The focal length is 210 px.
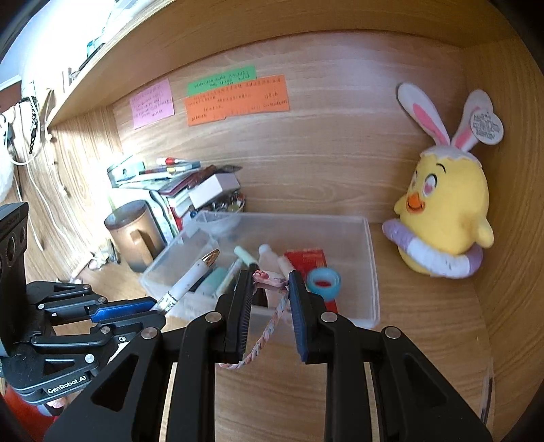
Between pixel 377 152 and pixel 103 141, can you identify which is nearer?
pixel 377 152

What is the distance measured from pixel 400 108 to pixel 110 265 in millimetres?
638

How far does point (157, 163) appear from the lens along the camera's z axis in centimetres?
43.7

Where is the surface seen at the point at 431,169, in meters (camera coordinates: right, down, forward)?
(0.202, -0.071, 0.195)

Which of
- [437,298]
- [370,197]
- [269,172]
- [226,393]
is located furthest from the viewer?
[269,172]

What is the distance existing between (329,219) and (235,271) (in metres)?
0.151

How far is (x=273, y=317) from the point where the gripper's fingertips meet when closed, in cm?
2.2

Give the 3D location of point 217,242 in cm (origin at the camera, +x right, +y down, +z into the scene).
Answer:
(-9.0, 2.9, 36.6)

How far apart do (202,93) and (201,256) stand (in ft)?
0.993

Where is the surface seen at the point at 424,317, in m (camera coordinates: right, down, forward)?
(0.196, 0.115, 0.190)

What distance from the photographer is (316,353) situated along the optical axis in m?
0.063

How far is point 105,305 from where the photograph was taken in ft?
0.387

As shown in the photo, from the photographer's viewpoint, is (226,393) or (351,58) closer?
(226,393)

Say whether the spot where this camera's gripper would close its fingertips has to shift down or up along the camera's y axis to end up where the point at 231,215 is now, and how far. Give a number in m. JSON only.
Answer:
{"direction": "up", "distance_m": 0.053}

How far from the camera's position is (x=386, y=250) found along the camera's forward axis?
303mm

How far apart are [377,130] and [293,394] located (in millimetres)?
373

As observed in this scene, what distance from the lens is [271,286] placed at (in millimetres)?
130

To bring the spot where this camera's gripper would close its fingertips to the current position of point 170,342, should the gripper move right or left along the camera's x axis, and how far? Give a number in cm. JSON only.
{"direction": "left", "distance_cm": 3.9}

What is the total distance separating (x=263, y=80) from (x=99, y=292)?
497 mm

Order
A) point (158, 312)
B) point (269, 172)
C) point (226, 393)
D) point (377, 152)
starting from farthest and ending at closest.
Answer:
point (269, 172) → point (377, 152) → point (226, 393) → point (158, 312)

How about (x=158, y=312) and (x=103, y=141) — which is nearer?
(x=158, y=312)

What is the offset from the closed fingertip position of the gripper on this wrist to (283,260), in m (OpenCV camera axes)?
(0.018, 0.006, 0.126)

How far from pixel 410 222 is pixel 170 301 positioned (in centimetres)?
27.8

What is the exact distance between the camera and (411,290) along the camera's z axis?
0.229 m

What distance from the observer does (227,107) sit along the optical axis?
1.100 ft

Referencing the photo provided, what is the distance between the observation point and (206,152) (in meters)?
0.401

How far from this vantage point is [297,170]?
36.6cm
